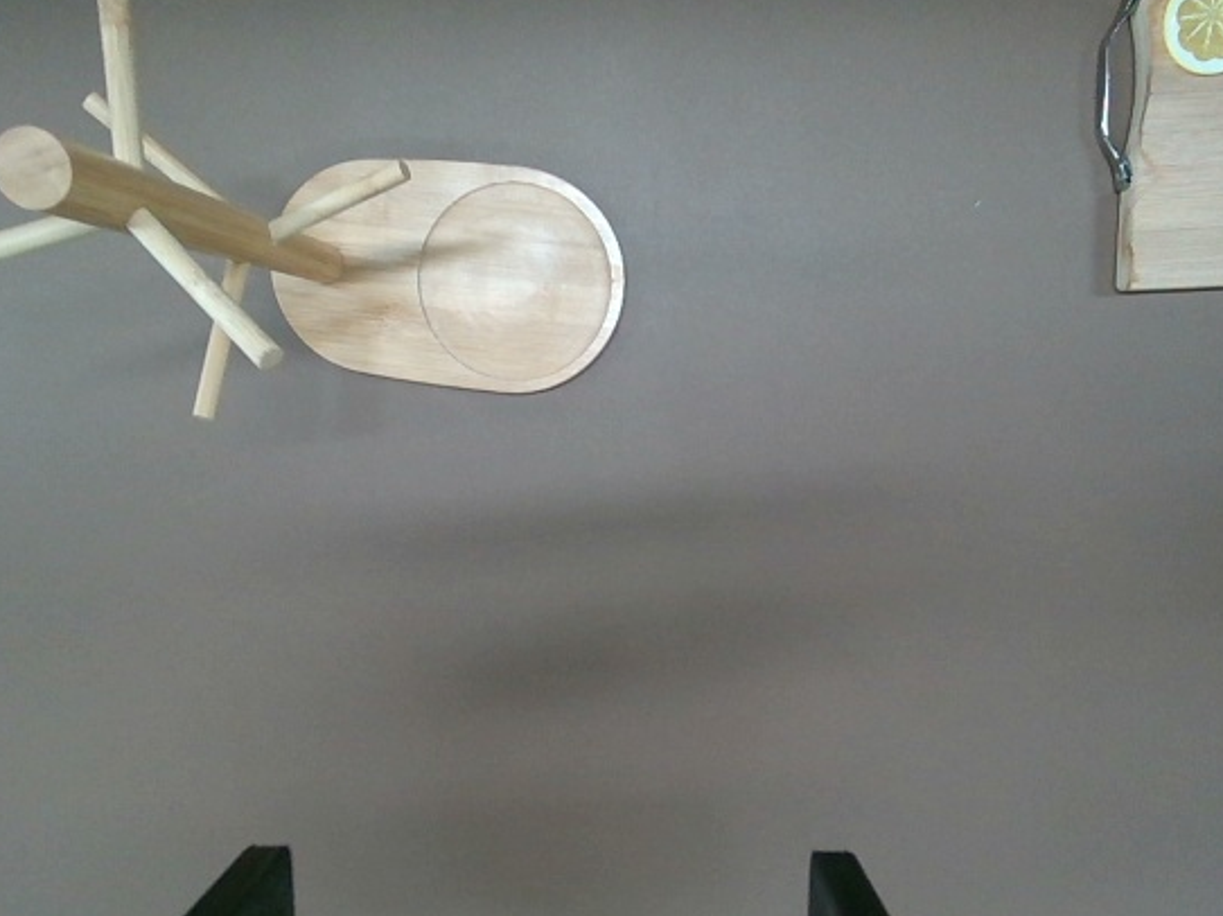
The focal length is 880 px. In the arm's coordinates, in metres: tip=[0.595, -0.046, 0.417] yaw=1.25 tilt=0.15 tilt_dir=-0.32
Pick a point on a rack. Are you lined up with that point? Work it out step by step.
Rack: pixel (447, 274)
Going straight down, the gripper lands at: (593, 480)
Offset right in the image ≈ -0.087 m
Offset up in the image ≈ 0.130 m
Image right, in the arm's axes = (cos(yaw), sin(yaw)) = (cos(1.25), sin(1.25)) = (0.315, 0.949)
Image up, in the arm's axes = (-sin(yaw), cos(yaw)) = (-0.949, 0.315)
Move = offset right × image right + offset up × image up = -0.087 × (0.315, 0.949) + 0.130 × (-0.949, 0.315) = (-0.151, -0.042) m
Goal = tip + move = (0.595, -0.046) + (-0.151, -0.042) = (0.444, -0.088) m
Length of the move = √((-0.151)² + (-0.042)²) = 0.157 m
Lined up (within 0.02 m)? 0.157 ≥ 0.02, so no
